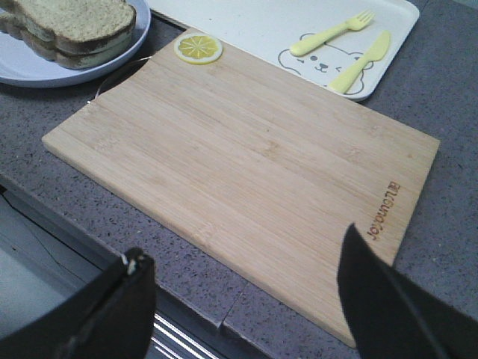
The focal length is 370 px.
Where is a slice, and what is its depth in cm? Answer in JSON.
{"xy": [196, 48], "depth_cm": 44.8}
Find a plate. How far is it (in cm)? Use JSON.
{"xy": [24, 69], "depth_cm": 42.9}
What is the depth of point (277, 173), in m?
0.35
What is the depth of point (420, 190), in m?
0.35
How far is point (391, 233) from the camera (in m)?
0.32
